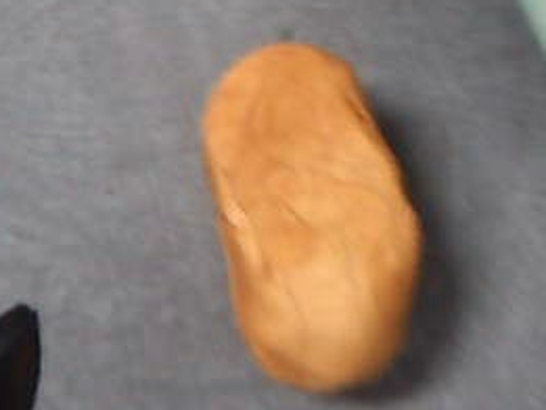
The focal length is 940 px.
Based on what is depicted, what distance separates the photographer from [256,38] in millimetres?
299

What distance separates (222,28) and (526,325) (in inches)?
5.12

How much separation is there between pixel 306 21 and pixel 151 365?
117 mm

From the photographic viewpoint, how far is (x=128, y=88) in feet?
0.97

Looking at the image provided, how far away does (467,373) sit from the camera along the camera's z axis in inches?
10.45

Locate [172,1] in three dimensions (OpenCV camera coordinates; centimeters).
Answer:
(-3.3, -6.7, 30.4)

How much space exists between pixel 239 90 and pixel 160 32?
6.7cm

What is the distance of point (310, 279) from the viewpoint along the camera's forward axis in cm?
22.9

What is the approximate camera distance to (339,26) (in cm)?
30.0

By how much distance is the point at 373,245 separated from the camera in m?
0.23

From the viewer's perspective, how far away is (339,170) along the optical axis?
0.780 feet

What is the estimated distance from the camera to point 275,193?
0.23m

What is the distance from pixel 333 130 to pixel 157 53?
8.4cm

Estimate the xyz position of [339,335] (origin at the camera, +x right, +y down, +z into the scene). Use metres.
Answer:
(0.016, 0.031, 0.229)

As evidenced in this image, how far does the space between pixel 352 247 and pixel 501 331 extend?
0.06 metres

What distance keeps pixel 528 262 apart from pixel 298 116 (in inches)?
3.33

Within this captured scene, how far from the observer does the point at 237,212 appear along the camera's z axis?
23.5cm

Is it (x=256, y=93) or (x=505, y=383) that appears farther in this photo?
(x=505, y=383)

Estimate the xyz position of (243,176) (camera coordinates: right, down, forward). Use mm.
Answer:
(-7, -7, 237)

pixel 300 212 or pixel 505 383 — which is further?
pixel 505 383
